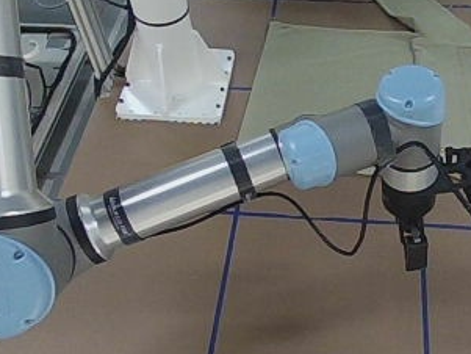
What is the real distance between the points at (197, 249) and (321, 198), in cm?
29.1
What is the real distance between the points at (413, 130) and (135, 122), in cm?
94.4
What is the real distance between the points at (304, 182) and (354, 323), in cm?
51.6
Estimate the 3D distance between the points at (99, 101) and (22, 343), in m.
0.653
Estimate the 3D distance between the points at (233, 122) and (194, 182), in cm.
69.9
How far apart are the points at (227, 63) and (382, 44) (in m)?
0.425
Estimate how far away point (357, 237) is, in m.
1.217
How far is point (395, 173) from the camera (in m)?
0.718
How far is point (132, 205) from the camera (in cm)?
73.6
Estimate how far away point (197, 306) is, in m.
1.125
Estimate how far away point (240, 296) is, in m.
1.138
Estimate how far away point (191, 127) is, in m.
1.401
